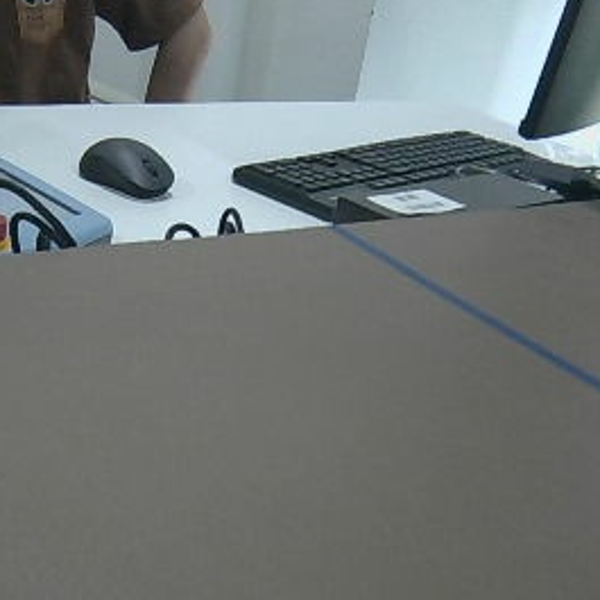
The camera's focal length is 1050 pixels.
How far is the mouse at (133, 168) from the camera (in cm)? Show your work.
Actual span ~ 9.0 cm
Edges: (86, 150), (171, 182)
Span in pixels = sqrt((171 - 86)**2 + (182 - 150)**2) = 91 px
Distance from the camera = focal length * actual span / span in pixels = 1050 * 9.0 / 91 = 103.8 cm
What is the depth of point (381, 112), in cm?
146.2
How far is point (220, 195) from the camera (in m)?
1.04
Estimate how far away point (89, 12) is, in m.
1.49
